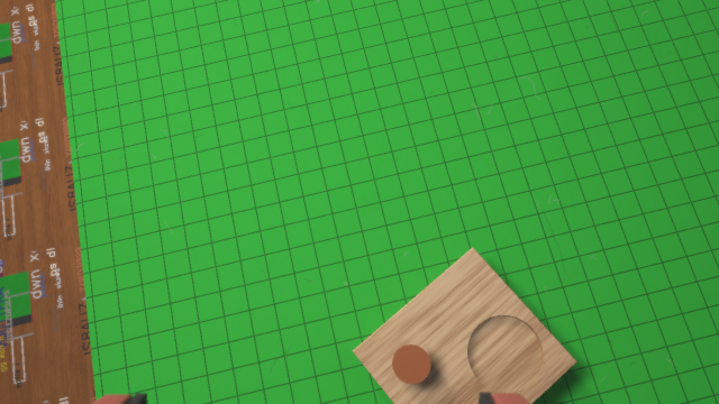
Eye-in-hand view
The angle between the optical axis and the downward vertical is 15°.
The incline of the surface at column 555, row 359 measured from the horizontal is 0°.
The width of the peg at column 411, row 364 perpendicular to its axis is 2 centimeters.
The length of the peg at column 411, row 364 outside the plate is 1 centimeter.
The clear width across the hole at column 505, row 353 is 4 centimeters.
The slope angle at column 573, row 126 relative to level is 0°.
